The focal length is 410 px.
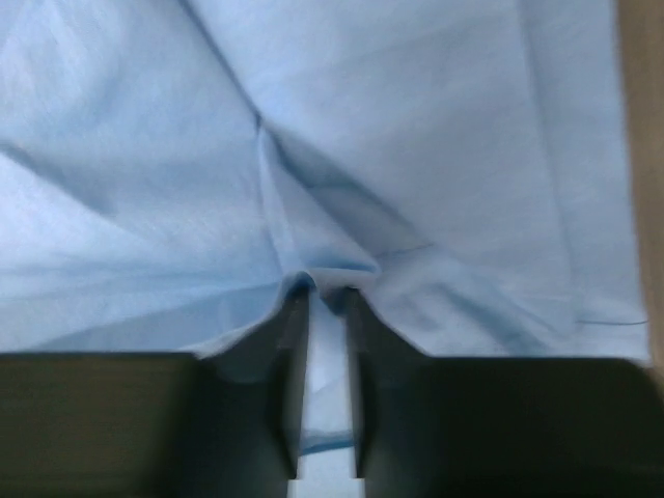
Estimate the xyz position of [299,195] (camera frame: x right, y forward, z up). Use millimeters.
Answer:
(-15, 175, 23)

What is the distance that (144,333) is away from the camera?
0.646 ft

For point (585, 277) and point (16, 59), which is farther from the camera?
point (585, 277)

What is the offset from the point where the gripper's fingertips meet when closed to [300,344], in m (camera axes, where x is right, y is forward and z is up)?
(-0.005, -0.049, -0.006)

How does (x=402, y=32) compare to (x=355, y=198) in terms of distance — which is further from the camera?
(x=355, y=198)

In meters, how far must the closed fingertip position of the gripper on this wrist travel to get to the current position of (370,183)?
0.06

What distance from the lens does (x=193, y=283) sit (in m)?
0.19

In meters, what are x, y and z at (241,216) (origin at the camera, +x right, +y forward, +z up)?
(-0.039, 0.174, 0.014)

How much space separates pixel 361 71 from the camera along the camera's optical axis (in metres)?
0.16

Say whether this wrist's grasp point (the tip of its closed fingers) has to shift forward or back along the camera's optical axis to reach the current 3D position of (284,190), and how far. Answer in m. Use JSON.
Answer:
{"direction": "forward", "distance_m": 0.023}

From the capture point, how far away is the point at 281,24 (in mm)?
152

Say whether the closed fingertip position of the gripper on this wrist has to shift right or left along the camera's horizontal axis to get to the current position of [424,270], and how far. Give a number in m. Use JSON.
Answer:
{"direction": "right", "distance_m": 0.046}

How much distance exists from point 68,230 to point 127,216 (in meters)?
0.03

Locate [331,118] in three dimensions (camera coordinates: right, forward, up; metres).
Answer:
(-0.001, 0.164, 0.052)

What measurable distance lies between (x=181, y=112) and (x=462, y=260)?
0.14 metres

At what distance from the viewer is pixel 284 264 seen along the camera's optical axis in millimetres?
177

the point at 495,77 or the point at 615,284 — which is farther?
the point at 615,284

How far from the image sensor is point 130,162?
17.1 cm

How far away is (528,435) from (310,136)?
15.1 cm

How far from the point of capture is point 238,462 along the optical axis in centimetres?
5.3

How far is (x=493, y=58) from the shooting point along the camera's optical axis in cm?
15.9

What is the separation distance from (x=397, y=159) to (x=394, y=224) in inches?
1.22

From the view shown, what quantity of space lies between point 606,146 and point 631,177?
2.8 centimetres

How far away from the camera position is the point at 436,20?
6.07 inches

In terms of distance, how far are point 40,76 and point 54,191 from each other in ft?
0.15
